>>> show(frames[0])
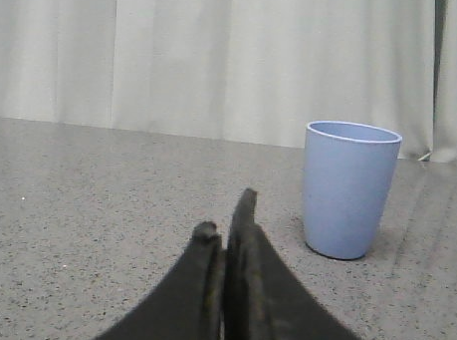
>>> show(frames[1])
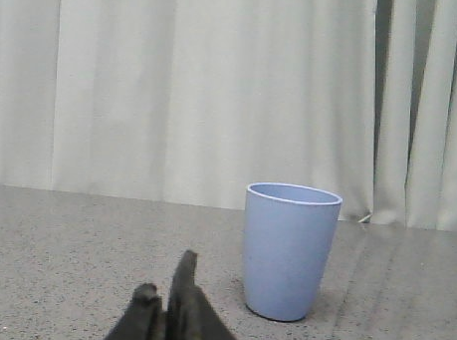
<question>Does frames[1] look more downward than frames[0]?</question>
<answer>no</answer>
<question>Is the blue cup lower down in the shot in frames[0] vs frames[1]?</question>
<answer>no</answer>
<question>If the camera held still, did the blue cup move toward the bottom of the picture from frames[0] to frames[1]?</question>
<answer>yes</answer>
